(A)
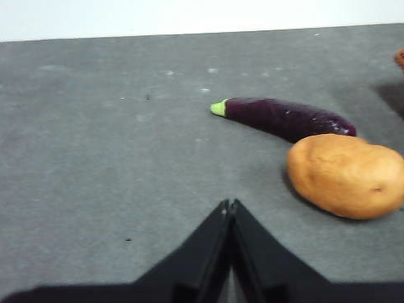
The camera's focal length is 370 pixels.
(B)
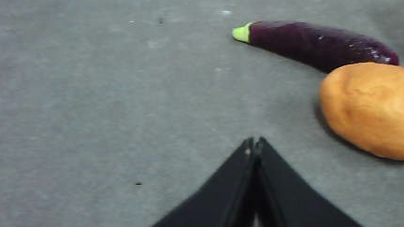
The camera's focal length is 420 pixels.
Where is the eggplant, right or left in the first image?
right
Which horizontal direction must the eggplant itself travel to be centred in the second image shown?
left
